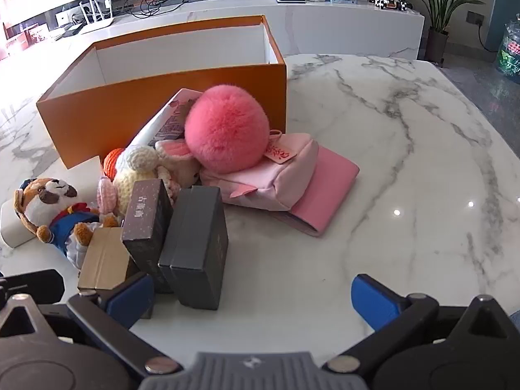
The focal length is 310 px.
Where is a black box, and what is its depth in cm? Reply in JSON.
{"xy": [193, 256], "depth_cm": 21.6}
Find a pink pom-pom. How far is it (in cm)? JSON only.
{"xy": [228, 130], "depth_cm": 27.0}
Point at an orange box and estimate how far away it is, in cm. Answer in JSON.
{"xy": [145, 59], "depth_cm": 47.4}
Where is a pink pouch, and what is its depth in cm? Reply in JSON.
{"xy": [271, 186], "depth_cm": 27.8}
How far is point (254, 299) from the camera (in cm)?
28.3
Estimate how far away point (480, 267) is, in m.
0.282
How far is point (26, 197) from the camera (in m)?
0.255
